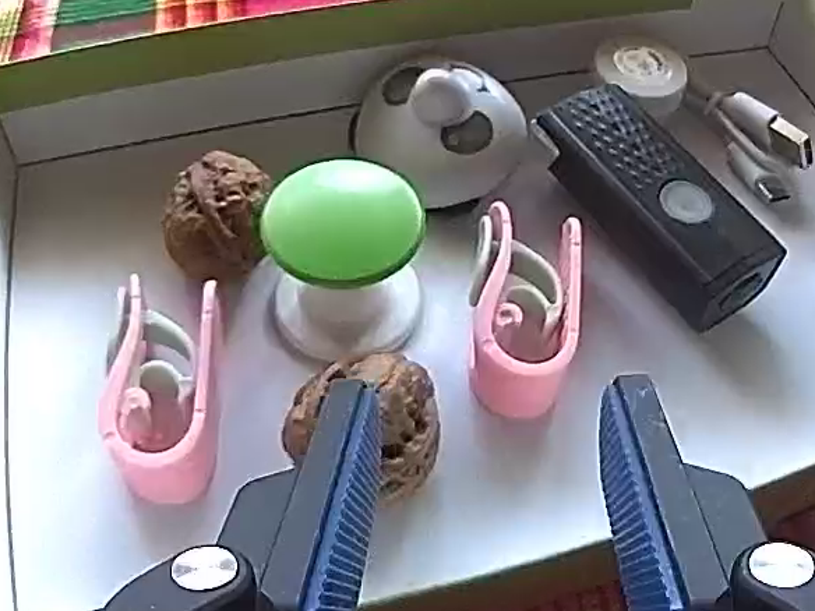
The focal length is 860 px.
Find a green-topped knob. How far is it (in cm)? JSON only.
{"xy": [341, 223], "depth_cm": 17.1}
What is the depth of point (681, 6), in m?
0.249
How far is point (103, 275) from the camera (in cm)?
19.2
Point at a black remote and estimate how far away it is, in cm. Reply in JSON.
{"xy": [655, 202], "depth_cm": 19.3}
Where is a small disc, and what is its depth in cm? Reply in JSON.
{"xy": [638, 70], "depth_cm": 23.1}
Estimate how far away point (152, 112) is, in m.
0.215
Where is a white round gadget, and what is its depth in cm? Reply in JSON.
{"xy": [443, 112], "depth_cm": 20.8}
